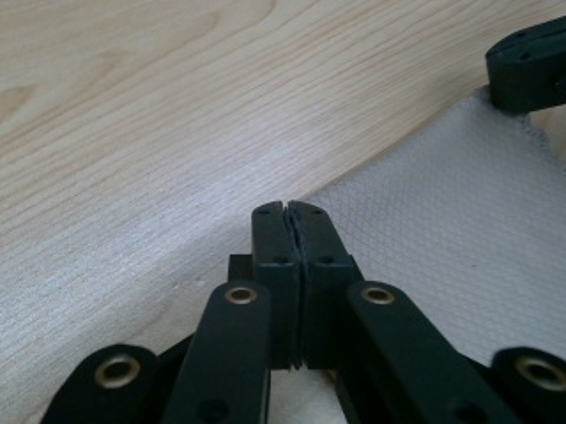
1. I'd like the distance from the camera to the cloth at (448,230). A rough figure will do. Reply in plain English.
The camera depth at the cloth at (448,230) is 12 centimeters.
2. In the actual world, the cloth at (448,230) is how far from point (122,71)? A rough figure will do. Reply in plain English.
The straight-line distance between the cloth at (448,230) and point (122,71) is 13 centimeters.
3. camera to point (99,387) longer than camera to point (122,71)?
nope
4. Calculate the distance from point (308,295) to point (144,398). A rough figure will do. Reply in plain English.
Point (308,295) and point (144,398) are 4 centimeters apart.
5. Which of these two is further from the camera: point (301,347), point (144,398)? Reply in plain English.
As for point (301,347) and point (144,398), the farther away is point (301,347).
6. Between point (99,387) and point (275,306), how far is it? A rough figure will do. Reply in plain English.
Measured in 3D, the distance from point (275,306) to point (99,387) is 4 centimeters.
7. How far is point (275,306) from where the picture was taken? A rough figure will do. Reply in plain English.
The image puts point (275,306) at a depth of 8 centimeters.
